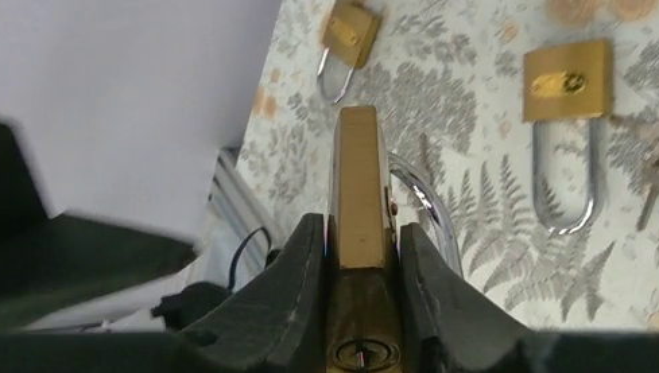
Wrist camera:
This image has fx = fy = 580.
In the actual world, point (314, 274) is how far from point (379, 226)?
I get 1.9 cm.
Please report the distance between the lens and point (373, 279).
Maybe 11.1 cm.
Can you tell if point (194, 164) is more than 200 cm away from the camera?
No.
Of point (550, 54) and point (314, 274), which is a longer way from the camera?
That would be point (550, 54).
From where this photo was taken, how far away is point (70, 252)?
19.1 cm, roughly.
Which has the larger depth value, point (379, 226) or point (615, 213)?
Point (615, 213) is farther.
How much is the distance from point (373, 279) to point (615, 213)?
They're about 26.6 cm apart.
